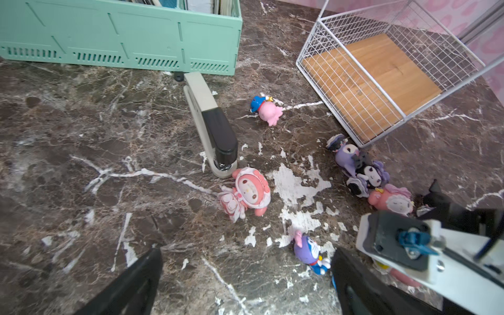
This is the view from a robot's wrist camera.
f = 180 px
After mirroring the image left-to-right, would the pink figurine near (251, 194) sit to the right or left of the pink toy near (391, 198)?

right

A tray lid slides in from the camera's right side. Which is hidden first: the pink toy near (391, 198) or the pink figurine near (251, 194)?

the pink toy

